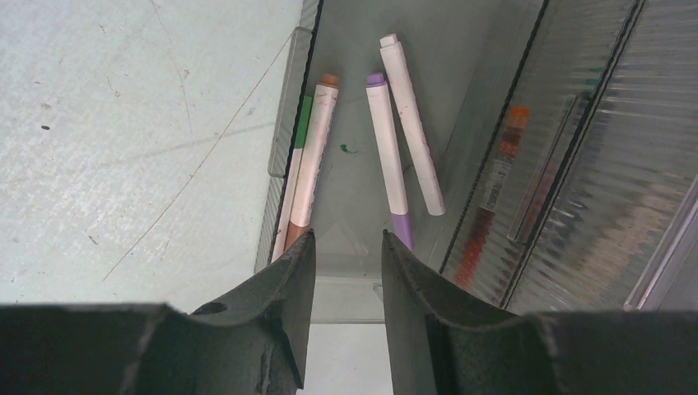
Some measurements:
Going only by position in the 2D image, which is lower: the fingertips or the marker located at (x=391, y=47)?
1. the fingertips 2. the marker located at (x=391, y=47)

1. the fingertips

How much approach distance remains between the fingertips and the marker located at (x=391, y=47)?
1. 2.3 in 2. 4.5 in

2. 4.5 in

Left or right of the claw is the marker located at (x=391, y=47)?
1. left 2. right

2. right

